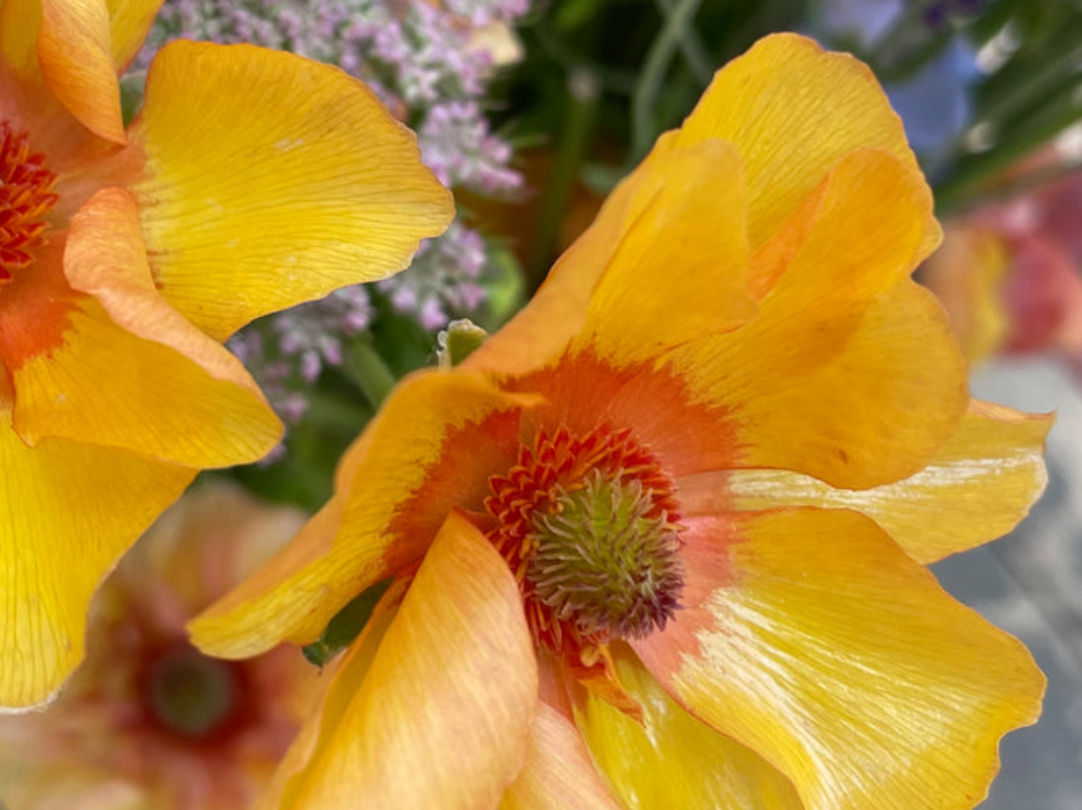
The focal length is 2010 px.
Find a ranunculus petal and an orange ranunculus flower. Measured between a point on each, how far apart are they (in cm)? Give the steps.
Ranunculus petal: at (850, 679), depth ≈ 13.8 cm
Orange ranunculus flower: at (645, 596), depth ≈ 13.7 cm
Difference in the image plane ≈ 1.5 cm
Depth difference = 13.8 - 13.7 = 0.1 cm
Distance = √(difference in the image plane² + depth difference²) = √(1.5² + 0.1²) = 1.5 cm
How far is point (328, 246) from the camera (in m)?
0.130
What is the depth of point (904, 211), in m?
0.123
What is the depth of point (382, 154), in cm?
13.0
